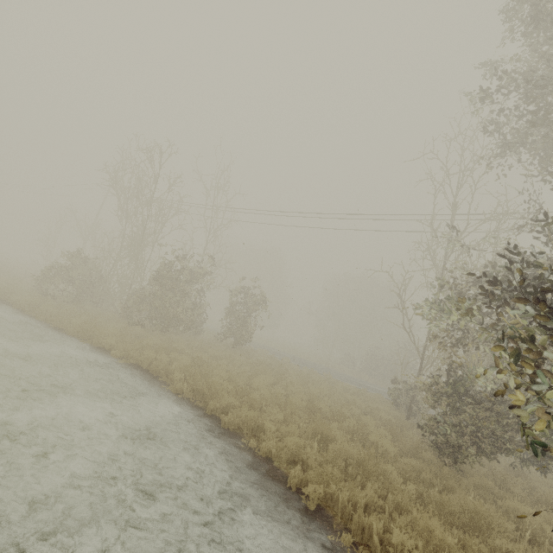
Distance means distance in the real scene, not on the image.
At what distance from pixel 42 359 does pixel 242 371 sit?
6.93 metres

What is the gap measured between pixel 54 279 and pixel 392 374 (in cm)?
3080

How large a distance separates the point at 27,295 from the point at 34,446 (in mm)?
12921

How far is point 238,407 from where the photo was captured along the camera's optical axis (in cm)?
795

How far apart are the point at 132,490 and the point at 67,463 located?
1.30 m

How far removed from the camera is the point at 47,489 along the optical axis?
13.5 feet

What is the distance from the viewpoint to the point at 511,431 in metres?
8.53

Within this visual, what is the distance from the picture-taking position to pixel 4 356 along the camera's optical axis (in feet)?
26.8

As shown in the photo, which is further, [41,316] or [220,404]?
[41,316]

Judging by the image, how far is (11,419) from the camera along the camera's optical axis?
18.1ft

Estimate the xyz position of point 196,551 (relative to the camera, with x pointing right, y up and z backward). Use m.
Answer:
(-1.07, -3.69, -3.71)

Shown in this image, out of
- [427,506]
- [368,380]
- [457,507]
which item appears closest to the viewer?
[457,507]

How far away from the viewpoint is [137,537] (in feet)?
12.2

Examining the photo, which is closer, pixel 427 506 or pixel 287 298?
pixel 427 506

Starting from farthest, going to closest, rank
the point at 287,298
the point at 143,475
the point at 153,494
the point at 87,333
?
the point at 287,298
the point at 87,333
the point at 143,475
the point at 153,494

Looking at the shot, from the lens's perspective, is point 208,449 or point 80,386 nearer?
point 208,449

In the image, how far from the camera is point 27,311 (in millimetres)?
13477

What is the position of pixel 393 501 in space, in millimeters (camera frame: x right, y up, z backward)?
(2345, -4509, -5539)

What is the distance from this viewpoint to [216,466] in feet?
18.4

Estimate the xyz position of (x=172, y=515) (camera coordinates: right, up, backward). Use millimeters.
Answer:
(-1577, -3618, -4188)

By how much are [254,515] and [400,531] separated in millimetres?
2509

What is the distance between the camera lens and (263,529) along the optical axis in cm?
432
